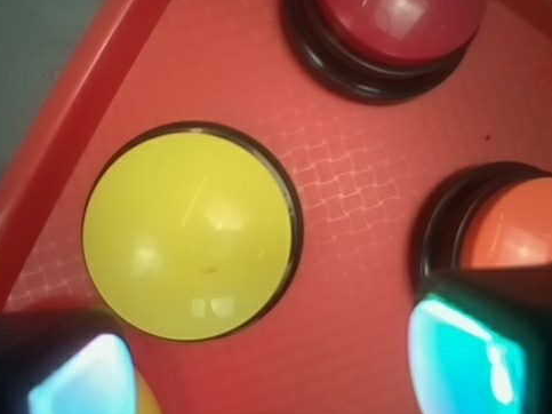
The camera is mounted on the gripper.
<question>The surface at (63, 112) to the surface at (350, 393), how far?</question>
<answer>Approximately 168 millimetres</answer>
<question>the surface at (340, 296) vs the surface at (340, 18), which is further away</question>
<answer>The surface at (340, 296)</answer>
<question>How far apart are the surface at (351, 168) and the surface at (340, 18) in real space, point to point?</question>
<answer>Approximately 62 millimetres</answer>
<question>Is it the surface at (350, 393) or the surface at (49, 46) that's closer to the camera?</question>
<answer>The surface at (350, 393)</answer>
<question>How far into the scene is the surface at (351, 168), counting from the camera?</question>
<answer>Approximately 167 millimetres</answer>
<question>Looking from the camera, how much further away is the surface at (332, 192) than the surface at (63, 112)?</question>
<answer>Approximately 26 millimetres</answer>
